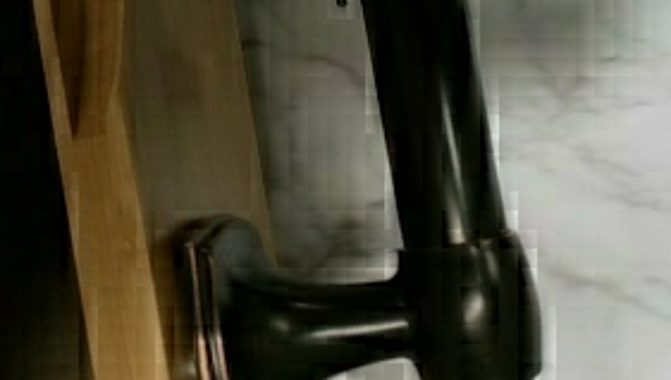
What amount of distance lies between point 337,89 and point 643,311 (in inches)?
4.68

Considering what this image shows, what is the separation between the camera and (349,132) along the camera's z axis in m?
0.24

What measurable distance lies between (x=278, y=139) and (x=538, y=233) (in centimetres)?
8.8

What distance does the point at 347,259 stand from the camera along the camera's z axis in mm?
237

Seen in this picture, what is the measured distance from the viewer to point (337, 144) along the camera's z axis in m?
0.24

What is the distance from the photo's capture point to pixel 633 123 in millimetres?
226

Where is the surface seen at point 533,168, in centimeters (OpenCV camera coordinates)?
(6.3, -0.7, 23.0)

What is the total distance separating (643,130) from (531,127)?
0.04 meters

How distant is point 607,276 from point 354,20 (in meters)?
0.11

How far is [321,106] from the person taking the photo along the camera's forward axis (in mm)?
237

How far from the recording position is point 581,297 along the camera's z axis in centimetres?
23.0

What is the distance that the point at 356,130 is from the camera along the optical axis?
0.773 feet

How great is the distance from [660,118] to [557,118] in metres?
0.03

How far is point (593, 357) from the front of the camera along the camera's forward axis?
0.23 m

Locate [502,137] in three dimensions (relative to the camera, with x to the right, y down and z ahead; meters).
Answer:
(0.053, -0.017, 0.230)

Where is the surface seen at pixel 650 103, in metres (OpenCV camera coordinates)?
(0.099, -0.027, 0.225)

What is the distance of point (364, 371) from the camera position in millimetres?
238

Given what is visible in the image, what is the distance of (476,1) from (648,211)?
0.09m
